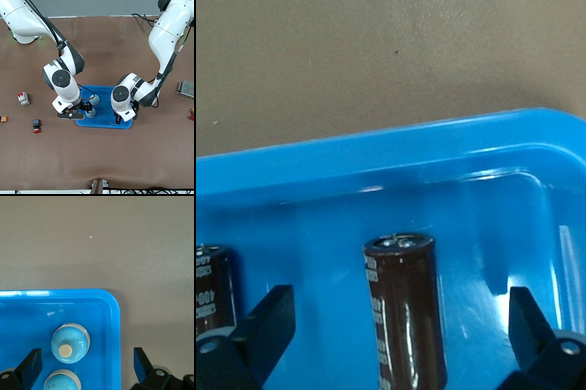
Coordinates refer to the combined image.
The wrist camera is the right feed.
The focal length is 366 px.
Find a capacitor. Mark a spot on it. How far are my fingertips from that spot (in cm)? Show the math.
Where the fingertips would meet: at (401, 306), depth ~ 16.4 cm
Capacitor: at (405, 310), depth ~ 13.8 cm
Forward = object depth - fingertip depth = 13.8 - 16.4 = -2.6 cm
Right of the fingertips ~ 0.3 cm
Down from the fingertips ~ -0.8 cm
Straight-line distance = sqrt(forward**2 + right**2 + down**2) = sqrt((-2.6)**2 + 0.3**2 + (-0.8)**2) = 2.7 cm
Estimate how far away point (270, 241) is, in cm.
16.8
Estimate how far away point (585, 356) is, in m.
0.101
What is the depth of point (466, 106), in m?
0.162
